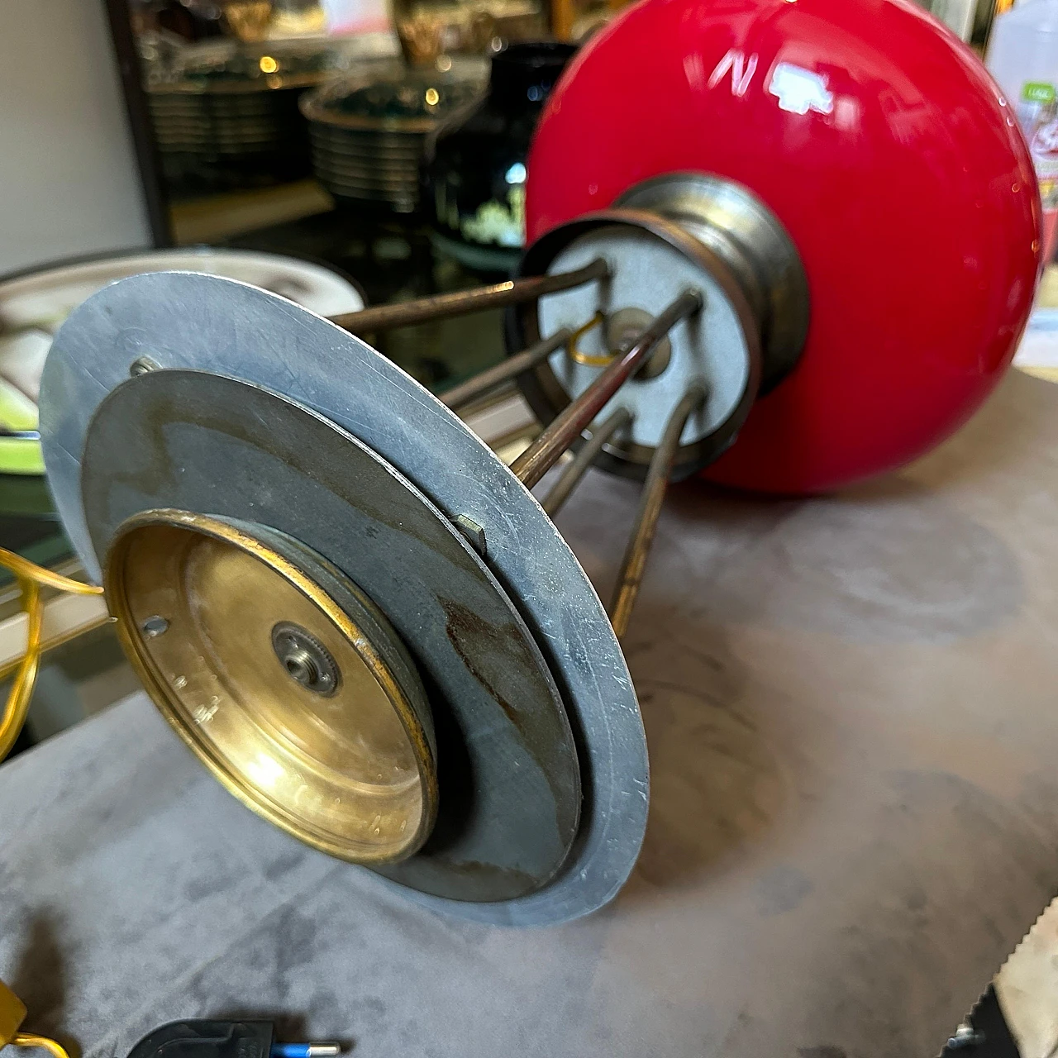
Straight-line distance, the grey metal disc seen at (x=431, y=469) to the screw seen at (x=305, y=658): 7.0 centimetres.
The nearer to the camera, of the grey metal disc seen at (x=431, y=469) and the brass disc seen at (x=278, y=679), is the grey metal disc.
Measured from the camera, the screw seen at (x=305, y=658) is 35.7 centimetres away.
